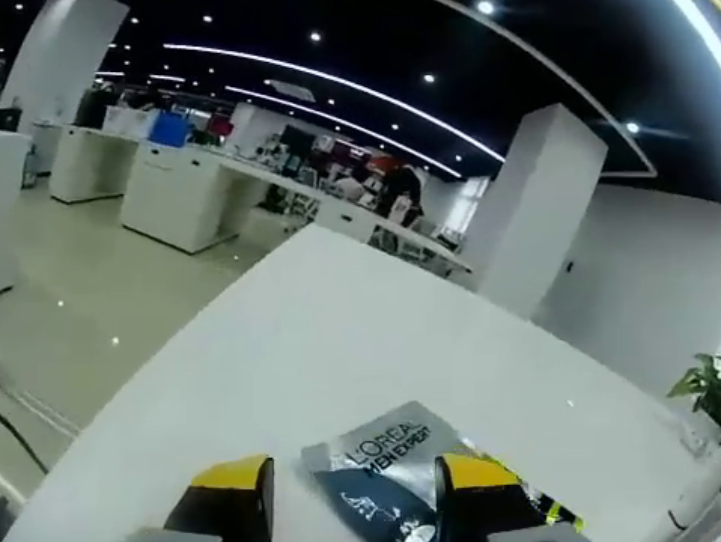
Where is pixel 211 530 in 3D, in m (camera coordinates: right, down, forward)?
(-0.037, 0.062, 0.052)

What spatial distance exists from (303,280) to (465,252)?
9.200 ft

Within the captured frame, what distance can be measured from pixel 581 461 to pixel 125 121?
3.17m

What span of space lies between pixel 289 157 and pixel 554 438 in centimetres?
479.8

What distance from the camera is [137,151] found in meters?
1.93

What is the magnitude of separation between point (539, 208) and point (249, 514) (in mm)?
2775

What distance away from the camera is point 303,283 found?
1.122 ft

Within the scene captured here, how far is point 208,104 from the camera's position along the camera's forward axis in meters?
4.53

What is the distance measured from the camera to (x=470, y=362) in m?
0.33

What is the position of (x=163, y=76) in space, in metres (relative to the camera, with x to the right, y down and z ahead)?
(-3.143, -3.366, 3.774)

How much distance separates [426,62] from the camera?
2.97 meters

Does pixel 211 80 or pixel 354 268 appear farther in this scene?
pixel 211 80

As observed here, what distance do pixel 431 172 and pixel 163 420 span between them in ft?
17.97

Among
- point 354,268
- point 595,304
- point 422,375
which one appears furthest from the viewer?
point 595,304

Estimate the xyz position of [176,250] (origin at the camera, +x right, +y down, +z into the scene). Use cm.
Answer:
(-135.7, -18.8, 209.0)

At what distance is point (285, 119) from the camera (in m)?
4.90

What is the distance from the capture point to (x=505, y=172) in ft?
9.00

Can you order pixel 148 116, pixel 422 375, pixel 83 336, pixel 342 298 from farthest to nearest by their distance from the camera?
pixel 148 116
pixel 83 336
pixel 342 298
pixel 422 375

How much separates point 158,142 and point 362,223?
1756 millimetres

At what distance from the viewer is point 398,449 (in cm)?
13.3

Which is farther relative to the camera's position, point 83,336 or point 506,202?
point 506,202

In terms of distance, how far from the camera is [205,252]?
2.30 metres

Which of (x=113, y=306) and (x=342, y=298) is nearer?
(x=342, y=298)
